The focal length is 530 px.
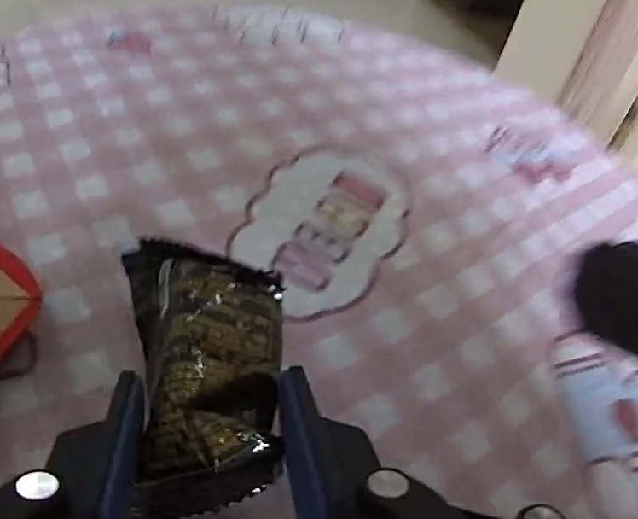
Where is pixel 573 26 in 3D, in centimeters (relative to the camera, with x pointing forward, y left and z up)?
(142.7, -85.5, 72.2)

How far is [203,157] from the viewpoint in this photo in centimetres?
19.4

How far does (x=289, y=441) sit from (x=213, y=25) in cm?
23.8

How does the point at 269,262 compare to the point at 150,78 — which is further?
the point at 150,78

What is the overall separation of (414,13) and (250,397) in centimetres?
248.6

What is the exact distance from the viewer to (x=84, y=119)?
0.191 metres

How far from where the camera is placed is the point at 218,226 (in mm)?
174

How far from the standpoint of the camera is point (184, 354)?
0.113 meters

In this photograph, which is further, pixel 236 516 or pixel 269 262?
pixel 269 262

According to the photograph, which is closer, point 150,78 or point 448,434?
point 448,434

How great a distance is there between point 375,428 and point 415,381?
0.073ft

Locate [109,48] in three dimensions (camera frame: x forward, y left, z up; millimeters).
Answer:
(228, 99, 105)

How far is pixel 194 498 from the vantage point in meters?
0.100

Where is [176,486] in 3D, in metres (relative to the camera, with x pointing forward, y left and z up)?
(0.096, 0.027, -0.046)

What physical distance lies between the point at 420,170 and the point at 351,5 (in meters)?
2.183

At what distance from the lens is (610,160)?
296 mm

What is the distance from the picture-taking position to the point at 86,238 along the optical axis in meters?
0.156

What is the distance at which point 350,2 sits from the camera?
215.3 cm

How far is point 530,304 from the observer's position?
7.64 inches

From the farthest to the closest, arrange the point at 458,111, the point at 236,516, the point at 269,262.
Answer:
the point at 458,111 → the point at 269,262 → the point at 236,516

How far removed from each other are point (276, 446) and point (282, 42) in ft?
0.748

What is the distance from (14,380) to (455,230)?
16.7cm

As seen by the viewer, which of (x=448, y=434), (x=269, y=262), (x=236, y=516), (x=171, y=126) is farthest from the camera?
(x=171, y=126)
